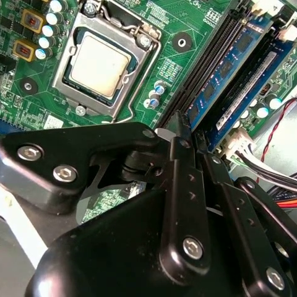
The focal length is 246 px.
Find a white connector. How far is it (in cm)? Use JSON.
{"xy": [241, 145], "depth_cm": 15.9}
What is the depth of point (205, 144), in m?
0.144
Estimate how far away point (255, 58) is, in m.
0.142
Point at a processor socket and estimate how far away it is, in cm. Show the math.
Location: (100, 65)
Edge pixels: (68, 40), (143, 82)
Size in pixels = sqrt((143 - 68)^2 + (82 - 40)^2) = 86 px
Actual size: about 5.1 cm
Depth = focal length * actual size / size in pixels = 246 * 5.1 / 86 = 14.6 cm
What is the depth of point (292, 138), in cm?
19.6
